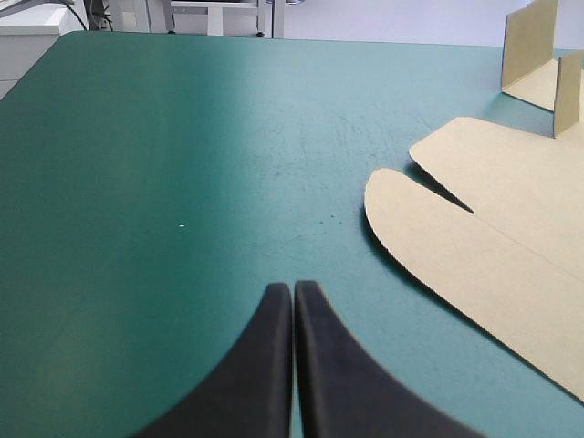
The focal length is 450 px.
Is the spot at (352, 94) less than 1000 millimeters from the camera? yep
Estimate the camera's range to the spot at (38, 345). 297 millimeters.
What distance is there between the spot at (256, 241) and the spot at (399, 78)? Estimated: 388 millimeters.
The spot at (399, 78) is how far from the camera? 649 millimeters, roughly.
So how far away from us is the spot at (223, 191) in this picture? Roughly 430 millimeters.
Work out how far the spot at (263, 354) is from the camera's viewpoint. The spot at (263, 354) sits about 82 millimeters away.
